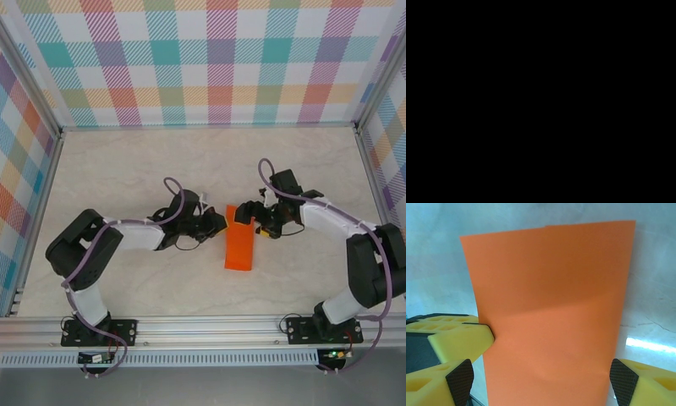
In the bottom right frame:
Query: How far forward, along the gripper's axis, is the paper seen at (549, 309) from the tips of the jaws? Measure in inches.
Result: 1.5
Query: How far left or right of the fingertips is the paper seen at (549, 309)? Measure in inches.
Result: 0.2 to the right
